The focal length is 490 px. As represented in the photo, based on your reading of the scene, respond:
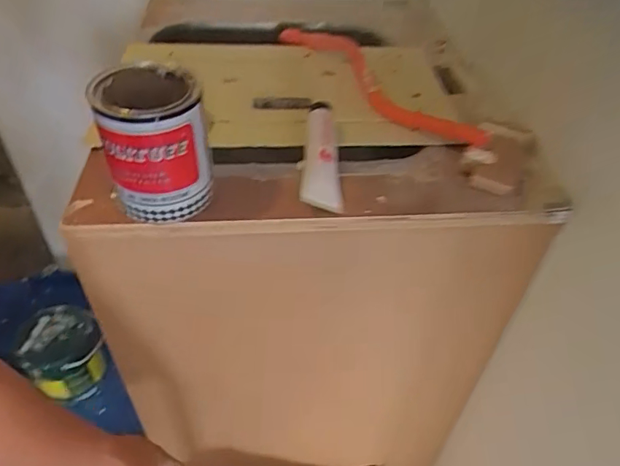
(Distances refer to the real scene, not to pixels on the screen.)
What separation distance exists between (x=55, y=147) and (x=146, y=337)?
2.807ft

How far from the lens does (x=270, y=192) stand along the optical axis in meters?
0.55

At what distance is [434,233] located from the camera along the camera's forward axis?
550 mm

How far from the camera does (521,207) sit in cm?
54.3

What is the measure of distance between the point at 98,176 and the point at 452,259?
433 millimetres

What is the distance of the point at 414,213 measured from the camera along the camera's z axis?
52.8cm

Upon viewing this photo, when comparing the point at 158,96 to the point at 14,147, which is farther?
the point at 14,147

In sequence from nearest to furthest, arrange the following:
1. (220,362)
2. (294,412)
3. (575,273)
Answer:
1. (220,362)
2. (294,412)
3. (575,273)

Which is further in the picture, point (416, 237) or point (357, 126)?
point (357, 126)

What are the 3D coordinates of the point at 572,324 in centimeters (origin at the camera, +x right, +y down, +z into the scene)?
(52.3, 18.2, 97.3)

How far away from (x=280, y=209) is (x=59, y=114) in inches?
38.63

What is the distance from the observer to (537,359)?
3.331 ft

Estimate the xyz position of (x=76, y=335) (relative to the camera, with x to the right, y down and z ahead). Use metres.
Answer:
(-0.579, 0.254, 1.213)

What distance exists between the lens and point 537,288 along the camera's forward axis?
3.200 feet

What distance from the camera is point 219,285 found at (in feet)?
2.00

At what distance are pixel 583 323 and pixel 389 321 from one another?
50.9 centimetres

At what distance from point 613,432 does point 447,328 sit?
53.3 centimetres

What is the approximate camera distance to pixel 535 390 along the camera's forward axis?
3.357 ft

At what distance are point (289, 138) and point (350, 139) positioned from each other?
0.08 meters

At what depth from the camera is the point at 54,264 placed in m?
1.54

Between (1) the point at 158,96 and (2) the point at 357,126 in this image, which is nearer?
(1) the point at 158,96

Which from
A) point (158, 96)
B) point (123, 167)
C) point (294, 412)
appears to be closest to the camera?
point (123, 167)

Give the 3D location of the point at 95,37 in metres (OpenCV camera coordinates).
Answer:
(-0.459, -0.418, 1.049)
